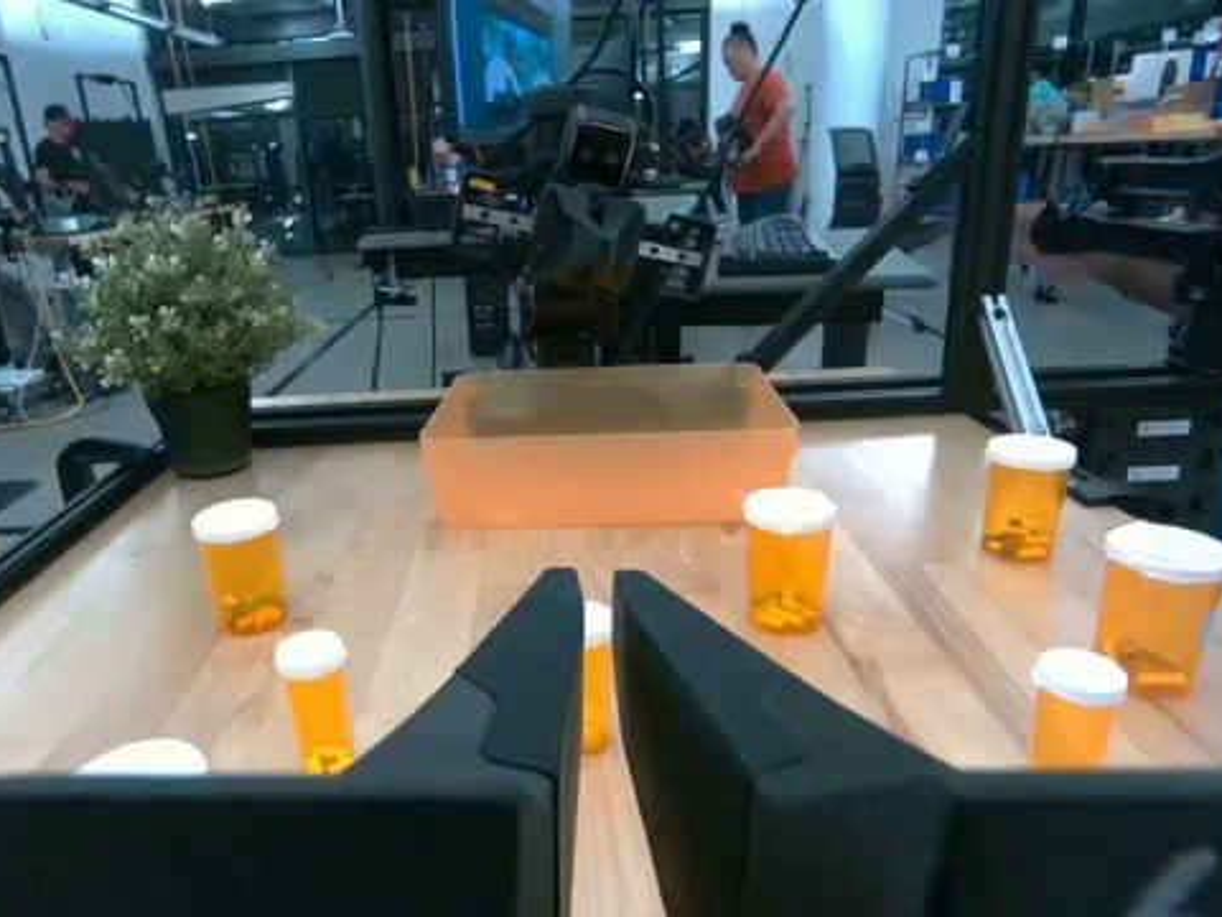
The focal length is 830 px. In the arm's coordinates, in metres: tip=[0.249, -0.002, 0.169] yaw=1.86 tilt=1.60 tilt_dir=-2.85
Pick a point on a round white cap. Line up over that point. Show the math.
Round white cap: at (1080, 676)
Going straight down, the gripper lands: below the image
Gap right in the image ≈ 0.174 m
Gap up in the image ≈ 0.147 m
Image right, in the arm's axes = (cos(yaw), sin(yaw)) = (cos(1.86), sin(1.86)) = (-0.285, 0.958)
Image up, in the arm's axes = (-sin(yaw), cos(yaw)) = (-0.958, -0.285)
Move = gap right × image right + gap up × image up = 0.174 × (-0.285, 0.958) + 0.147 × (-0.958, -0.285) = (-0.190, 0.125) m
Target = tip + move = (0.249, -0.002) + (-0.190, 0.125) = (0.059, 0.123) m
Distance to move = √((-0.190)² + 0.125²) = 0.227 m
Lined up before the move (within 0.02 m)? 0.227 ≥ 0.02, so no
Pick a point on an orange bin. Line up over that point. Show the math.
Orange bin: at (632, 444)
Going straight down, the gripper lands: below the image
Gap right in the image ≈ 0.052 m
Gap up in the image ≈ 0.405 m
Image right, in the arm's axes = (cos(yaw), sin(yaw)) = (cos(1.86), sin(1.86)) = (-0.285, 0.958)
Image up, in the arm's axes = (-sin(yaw), cos(yaw)) = (-0.958, -0.285)
Move = gap right × image right + gap up × image up = 0.052 × (-0.285, 0.958) + 0.405 × (-0.958, -0.285) = (-0.403, -0.066) m
Target = tip + move = (0.249, -0.002) + (-0.403, -0.066) = (-0.154, -0.068) m
Distance to move = √((-0.403)² + (-0.066)²) = 0.408 m
Lined up before the move (within 0.02 m)? 0.408 ≥ 0.02, so no
